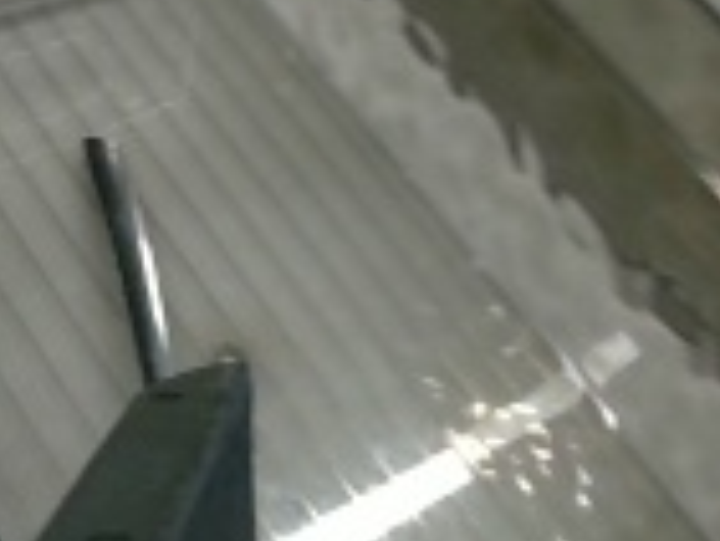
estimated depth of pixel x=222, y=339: 25.7 centimetres
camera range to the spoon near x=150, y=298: 25.7 centimetres
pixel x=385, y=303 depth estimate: 27.4 centimetres
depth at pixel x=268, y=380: 25.3 centimetres
